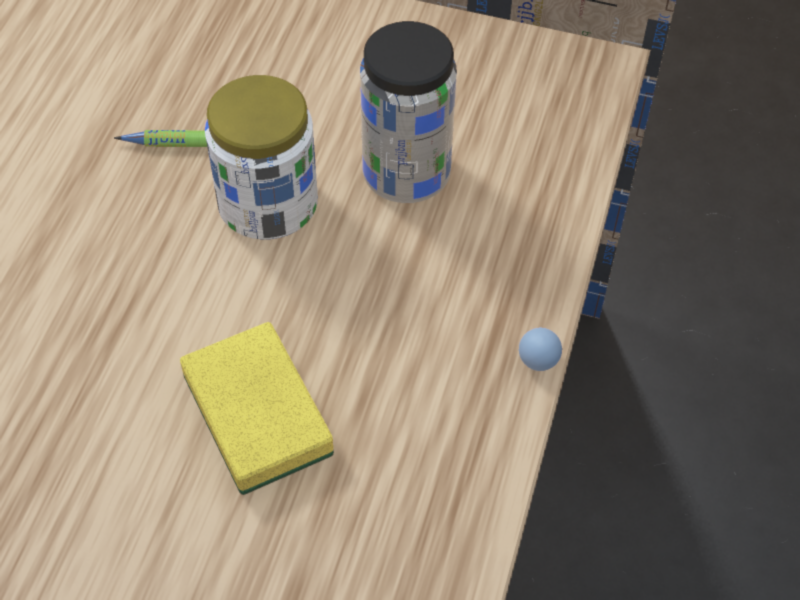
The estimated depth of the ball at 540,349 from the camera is 96.6 centimeters.
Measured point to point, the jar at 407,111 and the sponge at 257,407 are 24.9 centimeters apart.
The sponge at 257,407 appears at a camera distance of 94.1 centimeters.
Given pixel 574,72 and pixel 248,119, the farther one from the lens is pixel 574,72.
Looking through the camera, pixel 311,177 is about 103.1 centimeters away.
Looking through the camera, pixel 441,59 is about 97.9 centimeters away.
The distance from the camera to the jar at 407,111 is 98.4 centimeters.
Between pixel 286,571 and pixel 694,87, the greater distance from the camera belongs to pixel 694,87.
